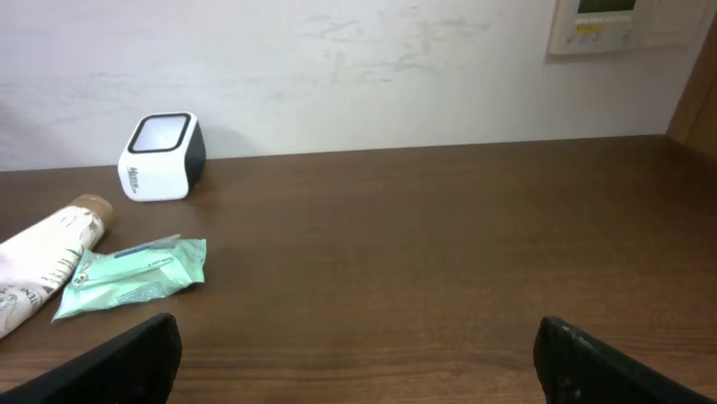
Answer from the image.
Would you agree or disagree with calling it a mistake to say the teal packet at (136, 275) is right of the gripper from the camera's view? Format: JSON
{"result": "agree"}
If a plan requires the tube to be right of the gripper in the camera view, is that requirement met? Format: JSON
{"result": "no"}
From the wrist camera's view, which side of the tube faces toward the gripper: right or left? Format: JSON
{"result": "right"}
